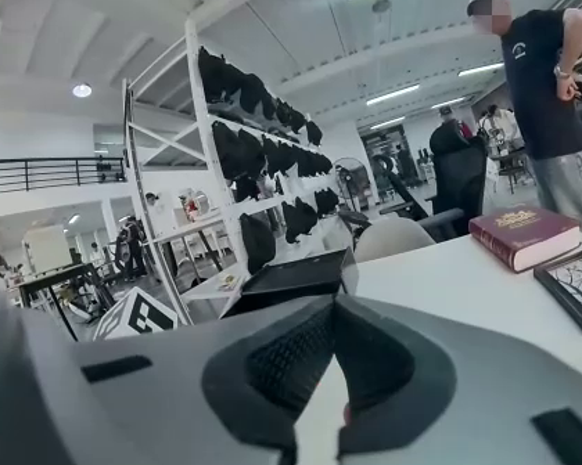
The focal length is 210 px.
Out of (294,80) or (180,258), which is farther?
(180,258)

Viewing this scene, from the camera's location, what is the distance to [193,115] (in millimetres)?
1455

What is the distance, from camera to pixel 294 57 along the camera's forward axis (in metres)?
2.259

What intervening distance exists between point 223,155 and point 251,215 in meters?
0.281

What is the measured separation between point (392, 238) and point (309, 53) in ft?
9.413

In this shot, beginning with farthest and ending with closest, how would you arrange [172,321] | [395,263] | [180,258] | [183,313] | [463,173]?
[180,258]
[183,313]
[463,173]
[395,263]
[172,321]

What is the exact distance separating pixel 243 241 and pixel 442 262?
700mm

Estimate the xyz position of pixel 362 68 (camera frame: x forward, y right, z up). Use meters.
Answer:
(2.643, 1.089, 2.702)

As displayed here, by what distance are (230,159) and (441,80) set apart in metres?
4.847

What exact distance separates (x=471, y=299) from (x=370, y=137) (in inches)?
177.60

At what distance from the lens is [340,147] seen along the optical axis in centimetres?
408.6

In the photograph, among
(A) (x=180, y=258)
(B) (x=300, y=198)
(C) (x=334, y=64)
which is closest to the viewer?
(B) (x=300, y=198)

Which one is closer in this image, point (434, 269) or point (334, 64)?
point (434, 269)

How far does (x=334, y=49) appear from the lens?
218.3 cm

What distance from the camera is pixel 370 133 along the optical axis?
3901mm

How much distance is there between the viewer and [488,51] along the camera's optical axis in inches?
76.66

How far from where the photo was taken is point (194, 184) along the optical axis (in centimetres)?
375.6

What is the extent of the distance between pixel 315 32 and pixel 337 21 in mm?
304

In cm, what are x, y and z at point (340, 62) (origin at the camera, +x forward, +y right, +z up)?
(244.1, 64.6, 254.0)

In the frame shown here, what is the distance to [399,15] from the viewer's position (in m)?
1.509

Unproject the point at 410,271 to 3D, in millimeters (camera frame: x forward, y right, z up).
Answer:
(410, 255, -95)

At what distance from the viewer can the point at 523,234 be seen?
231mm
